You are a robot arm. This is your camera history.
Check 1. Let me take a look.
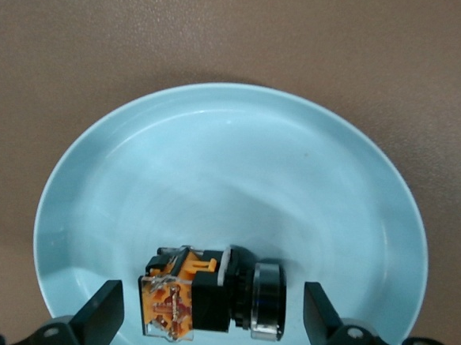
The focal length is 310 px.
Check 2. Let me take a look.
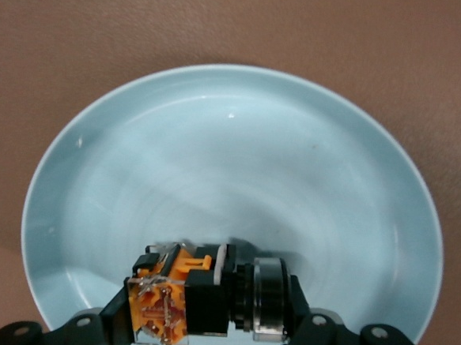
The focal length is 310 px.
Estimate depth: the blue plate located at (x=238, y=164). ~137 millimeters.
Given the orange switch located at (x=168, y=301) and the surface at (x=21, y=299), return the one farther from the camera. The surface at (x=21, y=299).
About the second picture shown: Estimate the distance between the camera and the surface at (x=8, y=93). ~141 millimeters.
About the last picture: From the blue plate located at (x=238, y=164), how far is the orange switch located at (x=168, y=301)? ~64 millimeters.
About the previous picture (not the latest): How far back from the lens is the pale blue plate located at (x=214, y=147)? ~143 millimeters.
